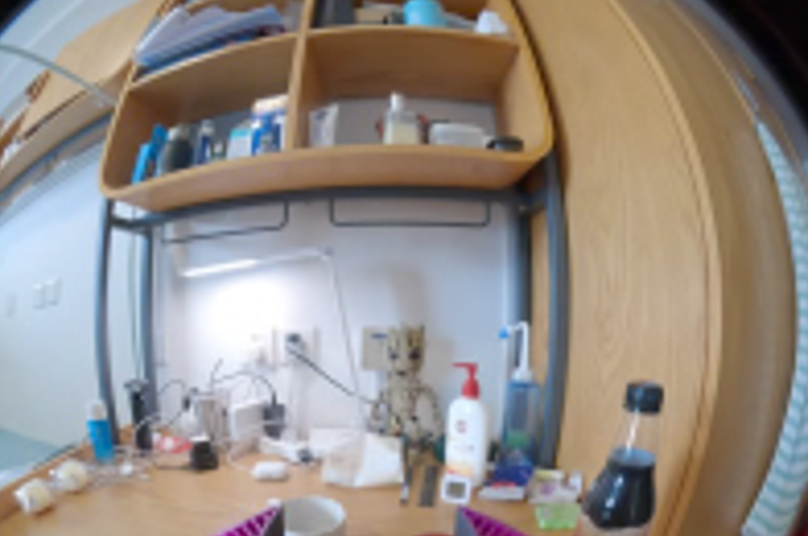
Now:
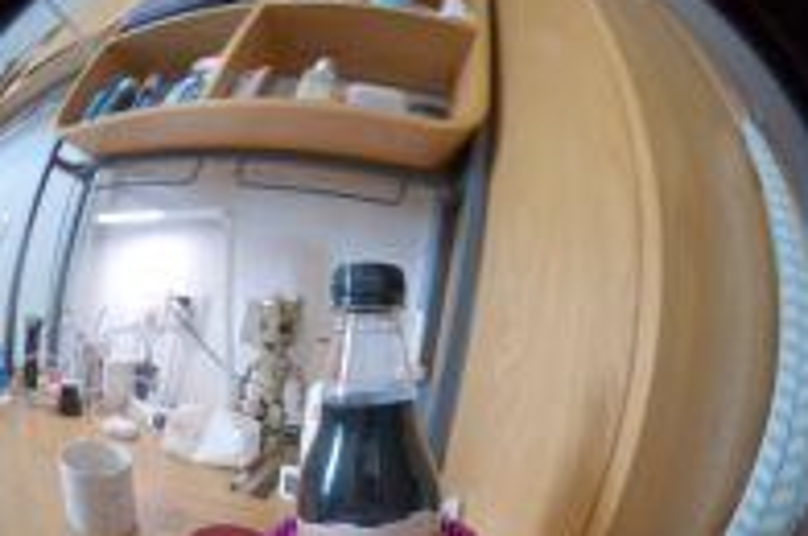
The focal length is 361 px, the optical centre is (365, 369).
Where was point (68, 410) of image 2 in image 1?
[203, 465]
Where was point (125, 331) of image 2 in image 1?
[238, 376]
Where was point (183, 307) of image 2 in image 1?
[294, 343]
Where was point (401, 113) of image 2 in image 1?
[487, 150]
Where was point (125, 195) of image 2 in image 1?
[203, 245]
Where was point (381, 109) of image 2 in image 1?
[469, 148]
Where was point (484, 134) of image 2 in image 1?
[552, 155]
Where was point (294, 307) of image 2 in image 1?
[418, 335]
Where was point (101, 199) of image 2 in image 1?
[171, 252]
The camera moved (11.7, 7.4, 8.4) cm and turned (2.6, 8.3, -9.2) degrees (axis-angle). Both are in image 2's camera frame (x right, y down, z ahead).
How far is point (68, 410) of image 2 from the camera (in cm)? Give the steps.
Same point in image 1: (203, 465)
Lens distortion: too large to triangulate
Estimated depth ≈ 46.3 cm
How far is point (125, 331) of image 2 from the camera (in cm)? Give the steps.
Same point in image 1: (238, 376)
Lens distortion: too large to triangulate
Estimated depth ≈ 67.0 cm
